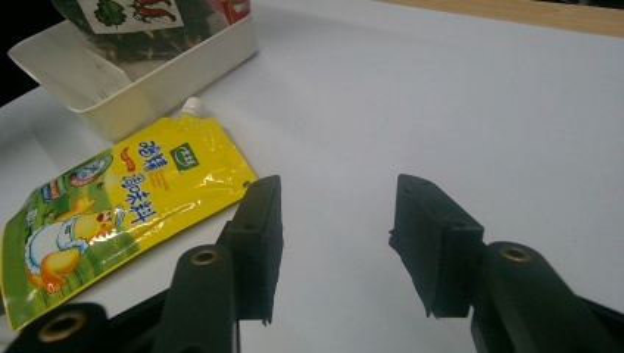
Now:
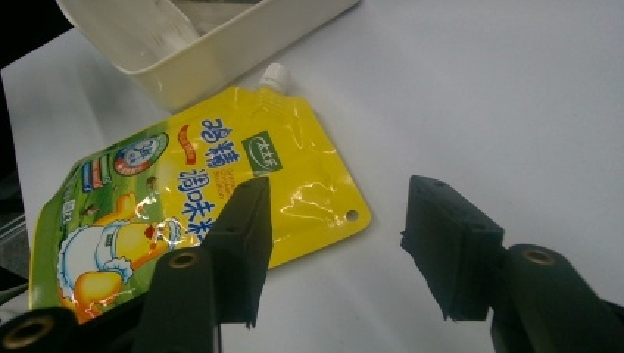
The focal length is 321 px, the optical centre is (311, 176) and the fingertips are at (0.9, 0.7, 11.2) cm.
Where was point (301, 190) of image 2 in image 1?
[212, 174]
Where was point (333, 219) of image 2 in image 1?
[233, 188]
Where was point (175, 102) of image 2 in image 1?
[117, 133]
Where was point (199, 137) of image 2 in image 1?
[137, 154]
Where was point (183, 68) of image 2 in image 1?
[122, 105]
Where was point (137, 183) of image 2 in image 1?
[89, 189]
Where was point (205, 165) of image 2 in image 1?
[142, 170]
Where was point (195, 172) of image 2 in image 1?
[134, 175]
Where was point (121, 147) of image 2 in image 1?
[74, 170]
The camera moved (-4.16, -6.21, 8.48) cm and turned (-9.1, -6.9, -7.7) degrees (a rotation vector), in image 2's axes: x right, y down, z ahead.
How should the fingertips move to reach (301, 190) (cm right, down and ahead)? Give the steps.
Same point in image 1: (212, 174)
Lens distortion: small
With the camera's turn undone = (212, 174) rotated by (9.1, 6.9, 7.7) degrees = (256, 113)
Disparity in y = 113 - 190 = -77 px
Pixels from centre = 113 - 176 = -63 px
Depth = (focal length * move down - pixels from centre * move ahead) / disparity = (321 * (-6.21) - (-63) * 8.48) / (-77) = (-1993.41 - (-534.24)) / (-77) = -1459.17 / (-77) = 19.0 cm
Right of the camera = (x - centre x) * depth / focal length = (301 - 311) * 19.0 / 321 = -0.6 cm
Down from the camera = (y - centre y) * depth / focal length = (190 - 176) * 19.0 / 321 = 0.8 cm
From the fingertips = (right, down, depth) - fingertips = (-0.6, 0.8, 19.0) - (0.9, 0.7, 11.2) = (-1.5, 0.1, 7.8) cm
Would closing now pinch that exact spot? no
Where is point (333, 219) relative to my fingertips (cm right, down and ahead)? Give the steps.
Same point in image 1: (233, 188)
Lens distortion: small
With the camera's turn undone = (233, 188) rotated by (9.1, 6.9, 7.7) degrees = (275, 129)
Disparity in y = 129 - 219 = -90 px
Pixels from centre = 129 - 176 = -47 px
Depth = (focal length * move down - pixels from centre * move ahead) / disparity = (321 * (-6.21) - (-47) * 8.48) / (-90) = (-1993.41 - (-398.56)) / (-90) = -1594.85 / (-90) = 17.7 cm
Right of the camera = (x - centre x) * depth / focal length = (333 - 311) * 17.7 / 321 = 1.2 cm
Down from the camera = (y - centre y) * depth / focal length = (219 - 176) * 17.7 / 321 = 2.4 cm
From the fingertips = (right, down, depth) - fingertips = (1.2, 2.4, 17.7) - (0.9, 0.7, 11.2) = (0.3, 1.7, 6.5) cm
Would closing now pinch that exact spot? no
